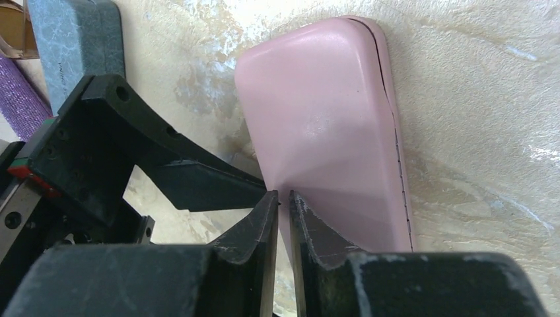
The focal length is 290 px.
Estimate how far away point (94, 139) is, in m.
0.138
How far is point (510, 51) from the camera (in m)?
0.108
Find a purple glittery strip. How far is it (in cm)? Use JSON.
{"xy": [24, 110], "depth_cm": 32.1}
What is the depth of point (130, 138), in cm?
14.8
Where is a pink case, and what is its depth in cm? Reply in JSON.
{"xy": [314, 80], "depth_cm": 12.2}
